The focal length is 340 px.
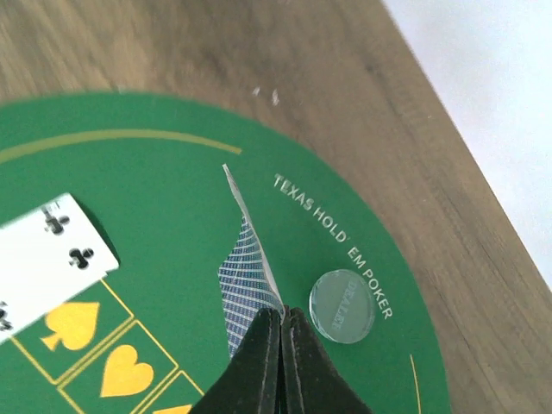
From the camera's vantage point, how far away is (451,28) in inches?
15.68

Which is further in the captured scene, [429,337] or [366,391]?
[429,337]

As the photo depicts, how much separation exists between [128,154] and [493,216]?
0.416 metres

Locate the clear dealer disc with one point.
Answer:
[342,306]

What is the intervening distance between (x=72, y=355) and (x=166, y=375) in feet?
0.193

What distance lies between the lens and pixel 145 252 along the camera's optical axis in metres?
0.237

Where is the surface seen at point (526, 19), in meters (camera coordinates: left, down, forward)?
(-0.257, -0.191, 0.340)

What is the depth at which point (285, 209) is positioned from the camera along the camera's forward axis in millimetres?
293

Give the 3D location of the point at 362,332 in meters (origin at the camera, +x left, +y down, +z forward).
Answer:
(-0.074, 0.105, 0.279)

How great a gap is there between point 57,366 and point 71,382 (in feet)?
0.042

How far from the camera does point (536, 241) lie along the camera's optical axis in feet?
1.343

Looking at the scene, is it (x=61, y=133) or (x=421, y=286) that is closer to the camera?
(x=61, y=133)

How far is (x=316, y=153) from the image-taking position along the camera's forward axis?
1.072ft

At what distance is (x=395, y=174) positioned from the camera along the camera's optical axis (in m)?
0.363

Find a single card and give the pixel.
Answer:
(247, 267)

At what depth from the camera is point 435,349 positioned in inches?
12.40

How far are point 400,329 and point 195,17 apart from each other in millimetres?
348

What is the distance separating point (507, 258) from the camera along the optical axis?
15.76 inches
